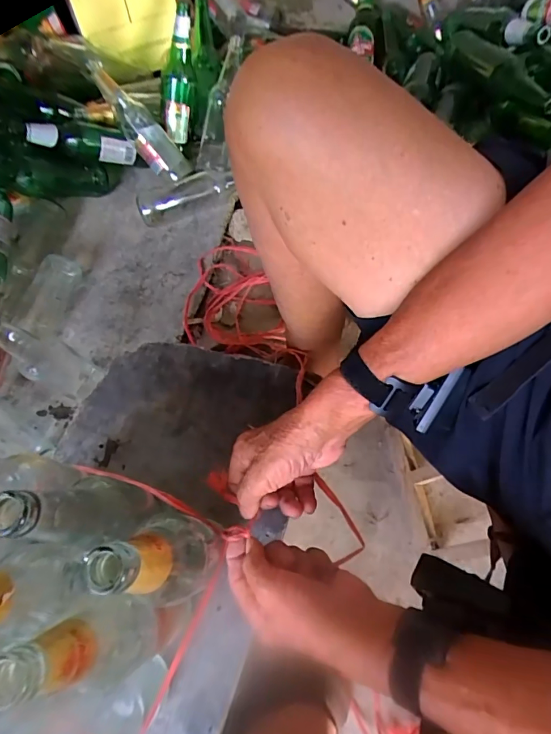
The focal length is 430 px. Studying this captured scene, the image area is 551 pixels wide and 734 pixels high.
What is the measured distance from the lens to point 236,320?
81.4cm

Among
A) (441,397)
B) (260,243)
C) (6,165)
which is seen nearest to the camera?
(441,397)

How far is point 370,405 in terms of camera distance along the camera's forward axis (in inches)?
13.82

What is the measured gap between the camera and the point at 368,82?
312mm

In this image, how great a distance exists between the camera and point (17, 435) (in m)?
0.714

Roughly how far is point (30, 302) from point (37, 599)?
627 millimetres

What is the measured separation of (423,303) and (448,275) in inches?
1.02

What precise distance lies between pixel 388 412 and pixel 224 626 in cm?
29.8

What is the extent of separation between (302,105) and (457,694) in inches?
15.19

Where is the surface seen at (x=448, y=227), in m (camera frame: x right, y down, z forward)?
(0.133, -0.107, 0.332)

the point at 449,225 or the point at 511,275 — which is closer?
the point at 511,275

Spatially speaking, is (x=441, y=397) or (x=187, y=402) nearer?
(x=441, y=397)

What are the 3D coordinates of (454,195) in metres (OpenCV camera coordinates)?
(0.135, -0.130, 0.326)

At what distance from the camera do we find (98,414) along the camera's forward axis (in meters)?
0.552

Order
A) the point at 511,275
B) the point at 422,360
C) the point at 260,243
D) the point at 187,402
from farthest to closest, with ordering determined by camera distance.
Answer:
the point at 187,402, the point at 260,243, the point at 422,360, the point at 511,275

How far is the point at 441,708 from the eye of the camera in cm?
25.6

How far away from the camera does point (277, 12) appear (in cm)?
115.2

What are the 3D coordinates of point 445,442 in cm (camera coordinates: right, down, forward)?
(15.0, 6.7, 38.3)

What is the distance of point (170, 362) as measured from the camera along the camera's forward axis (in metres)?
0.569

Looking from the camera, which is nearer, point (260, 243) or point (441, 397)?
point (441, 397)

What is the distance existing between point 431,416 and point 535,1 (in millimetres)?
922

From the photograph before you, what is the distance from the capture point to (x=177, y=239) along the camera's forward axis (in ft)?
2.895

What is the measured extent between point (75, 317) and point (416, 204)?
0.693m
